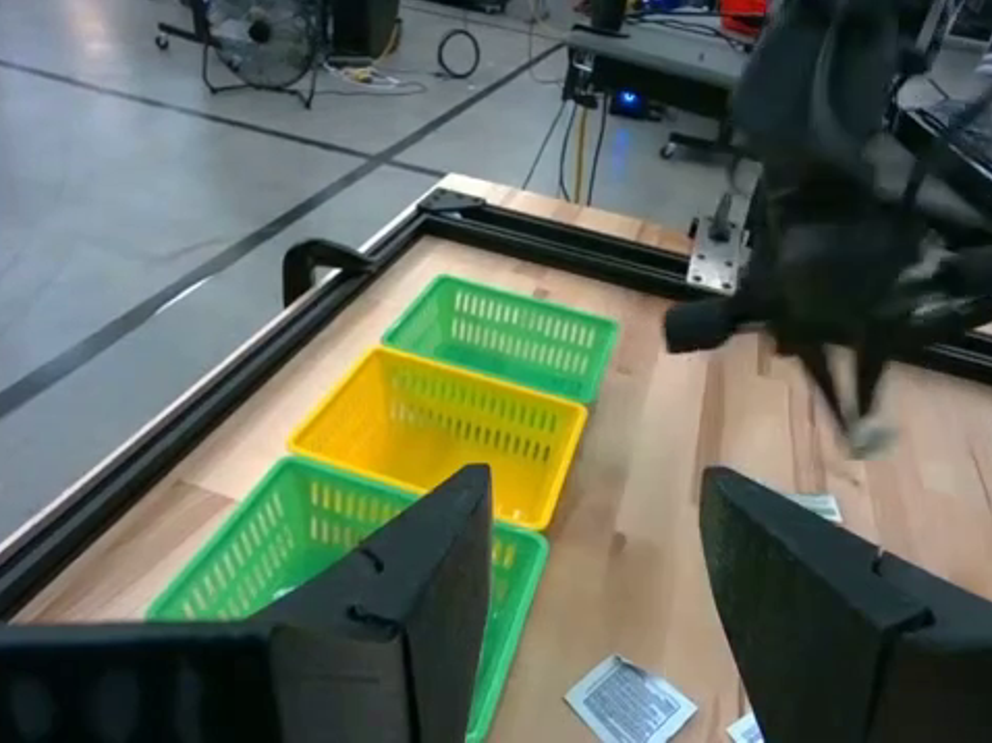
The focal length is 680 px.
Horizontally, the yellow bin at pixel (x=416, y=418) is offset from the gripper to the left.
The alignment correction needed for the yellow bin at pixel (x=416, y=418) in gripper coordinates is 9.9 cm to the left and 13.7 cm down.
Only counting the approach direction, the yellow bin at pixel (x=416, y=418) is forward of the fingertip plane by 34.4 cm.
